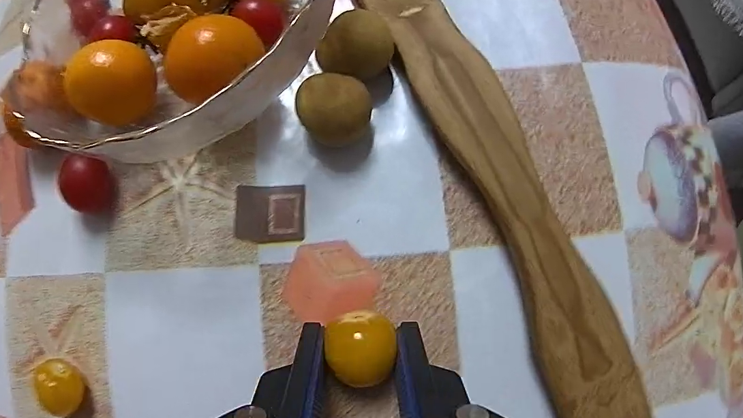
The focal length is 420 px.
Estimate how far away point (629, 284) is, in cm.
12.2
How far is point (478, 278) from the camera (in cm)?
13.2
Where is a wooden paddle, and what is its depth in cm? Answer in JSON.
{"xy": [589, 374], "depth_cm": 11.2}
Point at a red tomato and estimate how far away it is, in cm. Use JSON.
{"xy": [86, 180], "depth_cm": 12.7}
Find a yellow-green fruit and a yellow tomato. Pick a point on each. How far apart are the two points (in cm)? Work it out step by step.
Yellow-green fruit: pixel (332, 103), depth ≈ 12.4 cm
Yellow tomato: pixel (362, 339), depth ≈ 11.0 cm
Gap across the image ≈ 6.9 cm
Depth gap = 12.4 - 11.0 = 1.4 cm
Total distance = sqrt(gap across the image^2 + depth gap^2) = sqrt(6.9^2 + 1.4^2) = 7.0 cm
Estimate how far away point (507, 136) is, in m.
0.13
